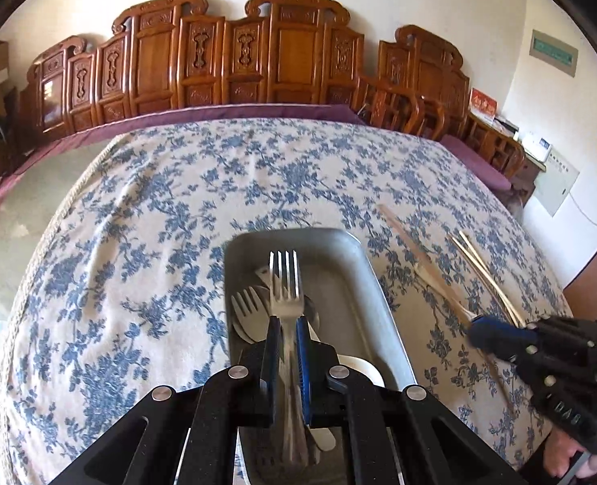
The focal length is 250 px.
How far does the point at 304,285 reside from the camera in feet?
0.806

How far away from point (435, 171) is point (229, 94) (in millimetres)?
1006

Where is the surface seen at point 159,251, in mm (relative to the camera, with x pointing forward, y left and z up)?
(254, 160, -8)

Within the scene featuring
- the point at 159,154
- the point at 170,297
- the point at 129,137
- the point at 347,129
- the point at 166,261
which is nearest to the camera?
the point at 170,297

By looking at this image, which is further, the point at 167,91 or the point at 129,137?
the point at 167,91

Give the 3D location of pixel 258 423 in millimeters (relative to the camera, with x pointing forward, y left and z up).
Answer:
(62, 12, -57)

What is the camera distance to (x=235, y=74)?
38.76 inches

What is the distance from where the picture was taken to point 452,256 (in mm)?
313

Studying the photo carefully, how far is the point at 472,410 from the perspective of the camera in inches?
6.38

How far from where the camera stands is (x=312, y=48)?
3.176 ft

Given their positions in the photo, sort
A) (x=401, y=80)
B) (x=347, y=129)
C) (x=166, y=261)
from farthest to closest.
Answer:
(x=401, y=80) > (x=347, y=129) > (x=166, y=261)

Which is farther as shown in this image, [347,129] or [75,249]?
[347,129]

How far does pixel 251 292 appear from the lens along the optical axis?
8.03 inches

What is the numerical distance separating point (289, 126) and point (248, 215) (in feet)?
1.140

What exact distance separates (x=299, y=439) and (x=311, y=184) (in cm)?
33.5

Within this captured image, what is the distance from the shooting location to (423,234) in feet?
1.107

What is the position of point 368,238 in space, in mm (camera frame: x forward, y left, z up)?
(312, -90, 6)

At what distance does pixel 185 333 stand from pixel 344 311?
0.151 metres

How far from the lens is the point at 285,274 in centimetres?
20.3

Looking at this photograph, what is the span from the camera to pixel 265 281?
0.771ft

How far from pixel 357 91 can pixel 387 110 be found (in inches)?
12.68

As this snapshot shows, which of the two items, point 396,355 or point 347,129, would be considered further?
point 347,129
